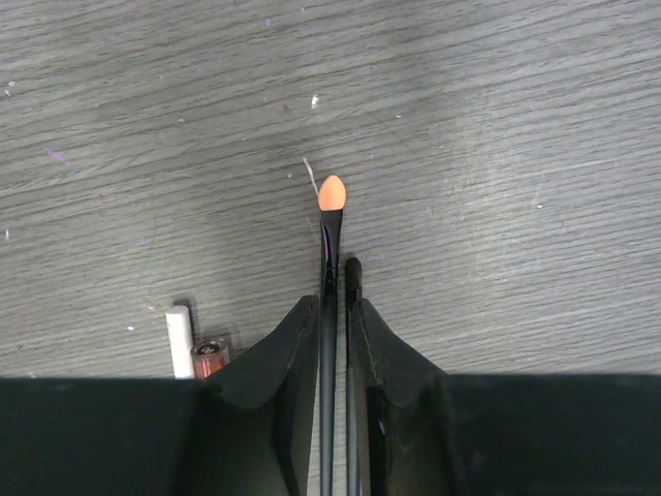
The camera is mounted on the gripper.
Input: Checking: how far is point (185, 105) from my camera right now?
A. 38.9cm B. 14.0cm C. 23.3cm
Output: B
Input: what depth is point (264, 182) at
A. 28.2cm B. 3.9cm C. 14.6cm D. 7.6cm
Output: C
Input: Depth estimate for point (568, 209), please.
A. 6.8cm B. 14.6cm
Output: B
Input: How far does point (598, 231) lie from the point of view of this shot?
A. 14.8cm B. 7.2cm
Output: A
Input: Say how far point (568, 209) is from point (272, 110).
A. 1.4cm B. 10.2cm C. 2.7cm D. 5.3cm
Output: B
